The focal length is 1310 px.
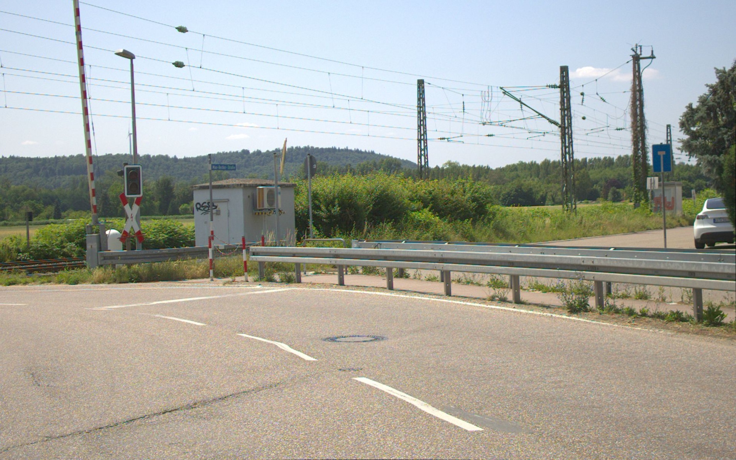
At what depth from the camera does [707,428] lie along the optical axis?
9158 mm

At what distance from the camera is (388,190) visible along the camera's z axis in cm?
4203

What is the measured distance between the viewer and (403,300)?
67.0ft

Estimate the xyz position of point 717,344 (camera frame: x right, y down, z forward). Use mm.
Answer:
(3719, 1250, 13871)

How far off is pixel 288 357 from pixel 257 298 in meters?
8.83

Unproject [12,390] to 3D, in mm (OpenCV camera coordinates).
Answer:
(-3075, 1431, 11437)

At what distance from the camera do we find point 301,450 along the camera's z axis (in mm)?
8369

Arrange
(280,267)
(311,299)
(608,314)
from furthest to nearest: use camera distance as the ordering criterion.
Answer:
(280,267) → (311,299) → (608,314)

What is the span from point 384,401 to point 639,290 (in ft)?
32.0

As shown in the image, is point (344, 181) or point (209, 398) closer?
point (209, 398)

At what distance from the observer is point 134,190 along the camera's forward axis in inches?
1256

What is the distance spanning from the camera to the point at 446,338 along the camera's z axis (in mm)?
15193

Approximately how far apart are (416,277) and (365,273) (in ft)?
8.34

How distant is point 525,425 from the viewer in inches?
363

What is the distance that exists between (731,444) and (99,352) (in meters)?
8.23

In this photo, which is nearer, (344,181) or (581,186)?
(344,181)

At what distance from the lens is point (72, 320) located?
19503 mm

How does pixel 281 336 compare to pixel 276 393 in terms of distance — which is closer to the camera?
pixel 276 393

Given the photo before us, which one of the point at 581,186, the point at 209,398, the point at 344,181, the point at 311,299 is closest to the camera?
the point at 209,398

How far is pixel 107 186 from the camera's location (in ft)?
106

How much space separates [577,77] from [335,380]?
201ft

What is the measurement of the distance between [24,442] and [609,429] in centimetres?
394

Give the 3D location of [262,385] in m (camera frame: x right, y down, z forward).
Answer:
(-0.90, 1.39, 11.53)
